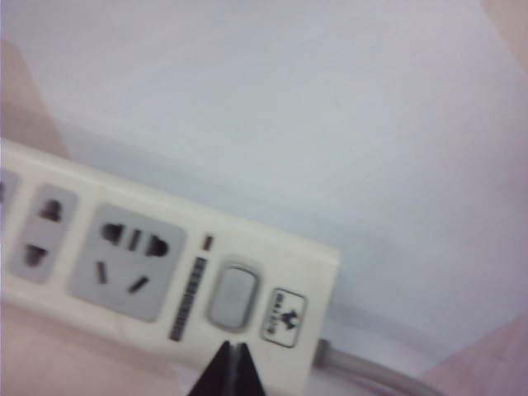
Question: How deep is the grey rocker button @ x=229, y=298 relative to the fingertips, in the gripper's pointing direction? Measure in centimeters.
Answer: 3.3cm

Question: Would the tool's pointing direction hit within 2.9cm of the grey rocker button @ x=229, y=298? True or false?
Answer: True

